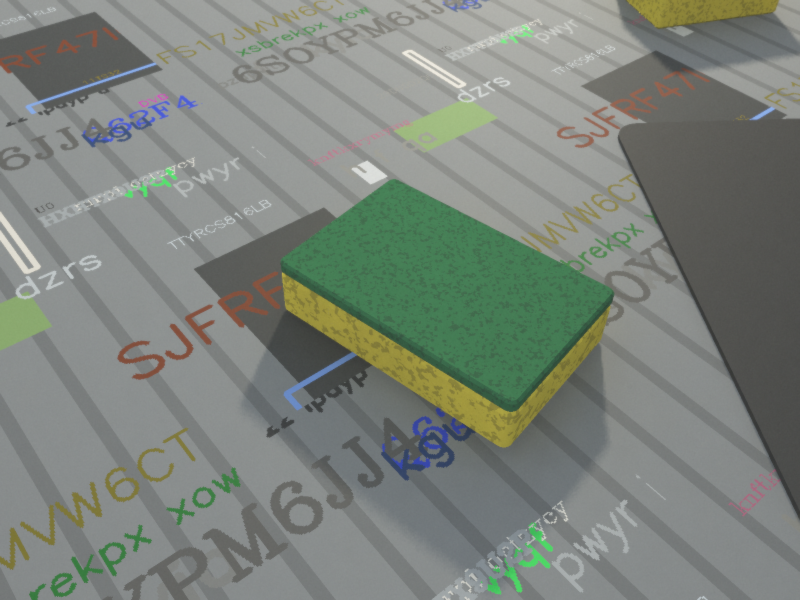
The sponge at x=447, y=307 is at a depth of thirty centimetres.
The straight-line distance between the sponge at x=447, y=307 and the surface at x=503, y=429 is five centimetres.
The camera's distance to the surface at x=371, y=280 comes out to thirty-one centimetres.
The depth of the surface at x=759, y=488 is twenty-eight centimetres.
